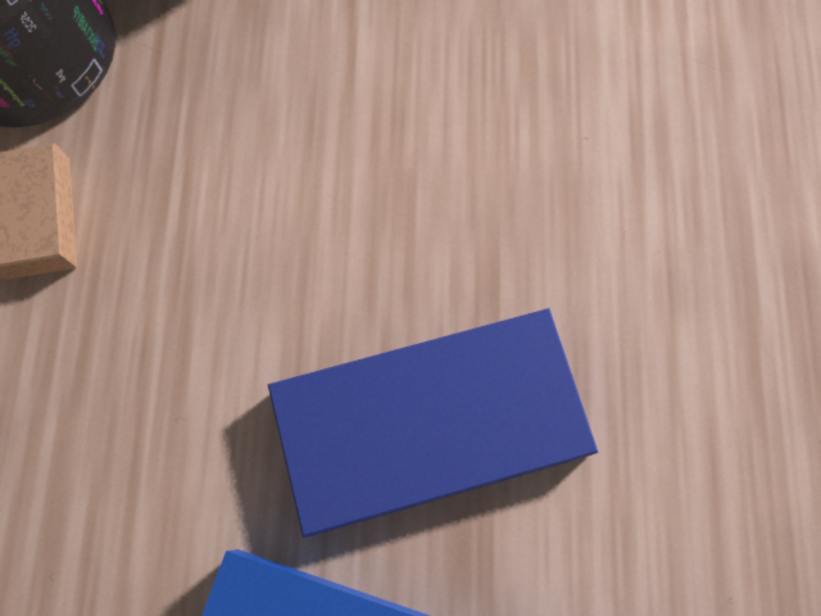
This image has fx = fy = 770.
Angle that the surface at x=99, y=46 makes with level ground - 90 degrees
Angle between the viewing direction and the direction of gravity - 16 degrees
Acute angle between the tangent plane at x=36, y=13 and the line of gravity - 0 degrees
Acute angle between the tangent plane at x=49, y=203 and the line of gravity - 89 degrees
